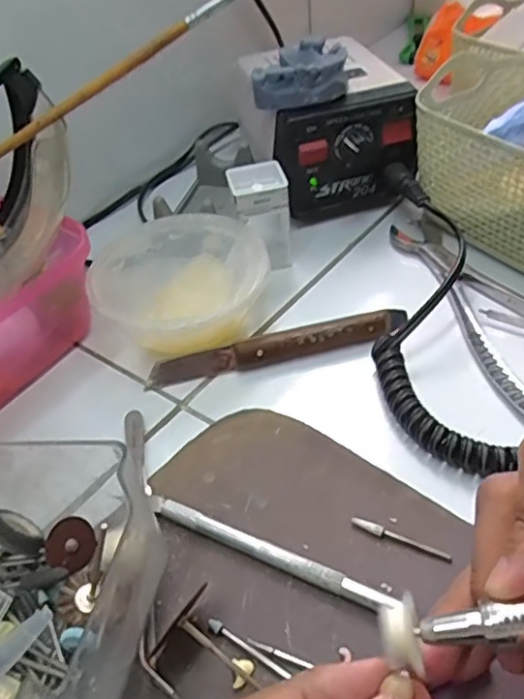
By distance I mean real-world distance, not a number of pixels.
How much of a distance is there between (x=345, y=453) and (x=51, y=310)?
0.185 m

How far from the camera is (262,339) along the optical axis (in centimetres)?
35.7

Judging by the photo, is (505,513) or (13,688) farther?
(13,688)

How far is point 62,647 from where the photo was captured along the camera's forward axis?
0.764 ft

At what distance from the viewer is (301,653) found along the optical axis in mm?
242

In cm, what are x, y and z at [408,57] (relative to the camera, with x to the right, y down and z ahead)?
(15.3, -30.5, 66.0)

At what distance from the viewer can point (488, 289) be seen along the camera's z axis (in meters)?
0.383

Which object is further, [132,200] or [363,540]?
[132,200]

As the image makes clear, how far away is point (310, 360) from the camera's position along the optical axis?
14.06 inches

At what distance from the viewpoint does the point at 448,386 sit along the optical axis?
0.366 m

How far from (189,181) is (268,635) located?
366mm

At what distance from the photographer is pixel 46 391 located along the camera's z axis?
378 millimetres

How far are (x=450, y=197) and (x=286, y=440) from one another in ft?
0.658

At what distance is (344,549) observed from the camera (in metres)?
0.272

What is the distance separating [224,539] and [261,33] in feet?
1.488

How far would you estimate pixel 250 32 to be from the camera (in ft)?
1.816

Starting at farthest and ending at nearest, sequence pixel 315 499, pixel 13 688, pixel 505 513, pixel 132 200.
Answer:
pixel 132 200
pixel 315 499
pixel 13 688
pixel 505 513

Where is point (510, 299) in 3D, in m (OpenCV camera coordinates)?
(0.147, -0.029, 0.372)

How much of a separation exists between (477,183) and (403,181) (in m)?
0.060

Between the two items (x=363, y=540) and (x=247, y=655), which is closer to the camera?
(x=247, y=655)

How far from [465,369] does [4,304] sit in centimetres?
25.4

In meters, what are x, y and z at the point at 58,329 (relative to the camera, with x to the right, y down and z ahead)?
(-0.117, -0.011, 0.366)

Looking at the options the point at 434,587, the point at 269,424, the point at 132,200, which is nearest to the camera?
the point at 434,587
